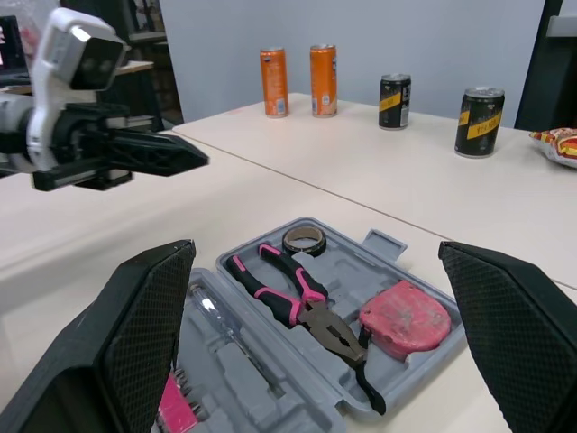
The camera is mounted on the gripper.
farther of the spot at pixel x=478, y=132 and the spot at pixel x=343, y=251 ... the spot at pixel x=478, y=132
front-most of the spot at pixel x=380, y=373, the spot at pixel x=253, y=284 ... the spot at pixel x=380, y=373
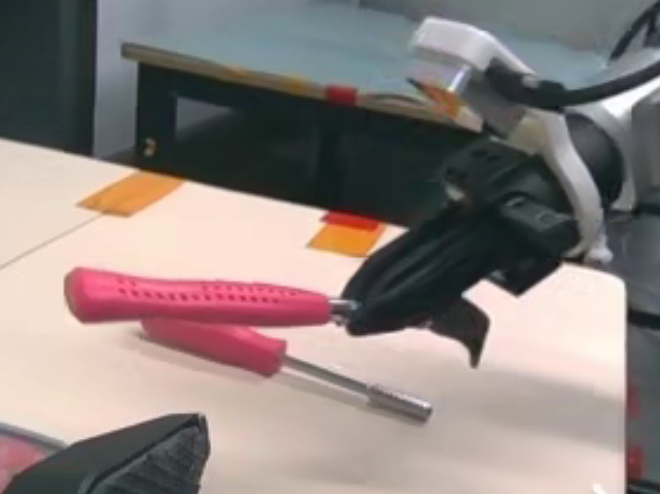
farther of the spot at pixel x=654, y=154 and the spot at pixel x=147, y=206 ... the spot at pixel x=147, y=206
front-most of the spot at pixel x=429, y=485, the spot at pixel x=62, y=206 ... the spot at pixel x=429, y=485
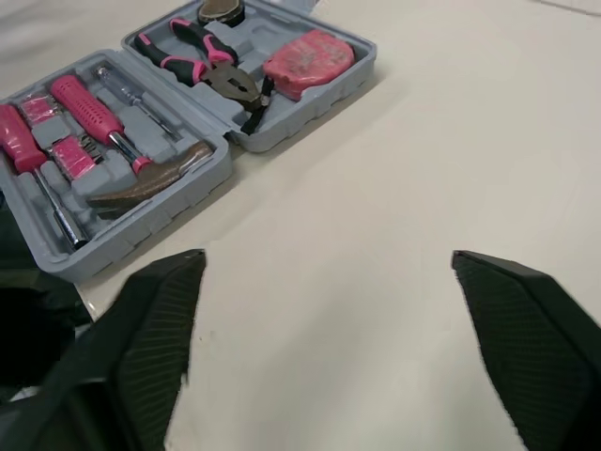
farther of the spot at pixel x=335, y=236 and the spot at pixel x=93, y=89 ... the spot at pixel x=93, y=89
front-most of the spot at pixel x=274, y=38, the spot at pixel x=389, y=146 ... the spot at pixel x=389, y=146
